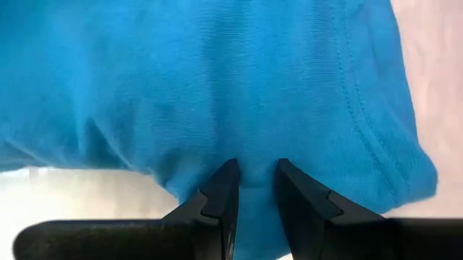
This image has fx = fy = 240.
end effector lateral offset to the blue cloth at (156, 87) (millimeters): left 44
